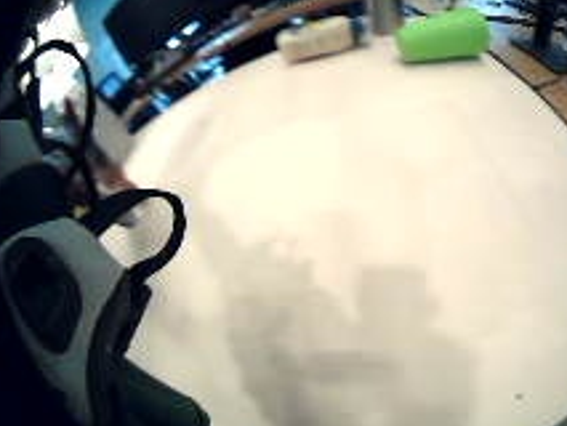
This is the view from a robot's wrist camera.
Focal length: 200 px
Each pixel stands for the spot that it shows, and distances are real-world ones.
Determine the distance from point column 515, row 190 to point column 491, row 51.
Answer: About 18.0 in, straight-line.
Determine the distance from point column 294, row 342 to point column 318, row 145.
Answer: About 8.9 in, straight-line.
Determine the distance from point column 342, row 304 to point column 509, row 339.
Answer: About 5.8 in, straight-line.
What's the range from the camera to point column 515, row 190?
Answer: 4.7 in from the camera.
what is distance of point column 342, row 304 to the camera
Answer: Looks like 6.5 in.
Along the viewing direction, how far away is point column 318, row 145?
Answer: Point column 318, row 145 sits about 10.2 in away.
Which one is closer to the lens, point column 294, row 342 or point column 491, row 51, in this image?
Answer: Point column 294, row 342, I think.
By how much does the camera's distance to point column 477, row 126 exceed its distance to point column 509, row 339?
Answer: By about 3.2 in.
